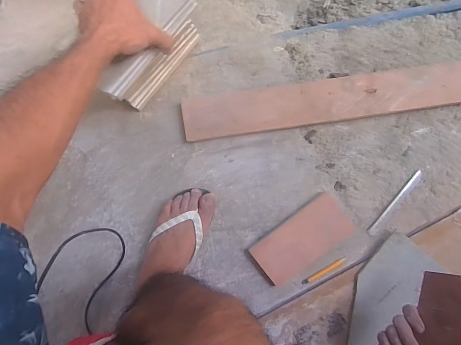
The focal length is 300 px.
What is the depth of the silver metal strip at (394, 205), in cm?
65.1
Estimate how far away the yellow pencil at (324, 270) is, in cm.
63.4
